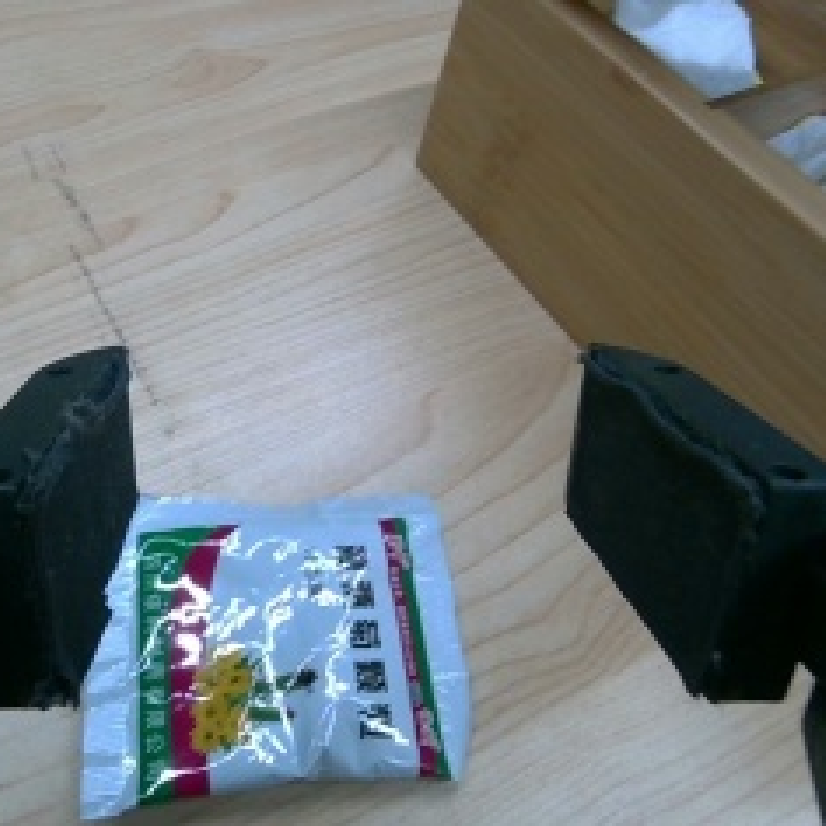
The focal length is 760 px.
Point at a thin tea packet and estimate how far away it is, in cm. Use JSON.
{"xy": [281, 673], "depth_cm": 15.9}
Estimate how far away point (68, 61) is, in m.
0.28
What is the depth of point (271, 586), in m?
0.17
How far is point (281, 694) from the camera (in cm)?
15.7
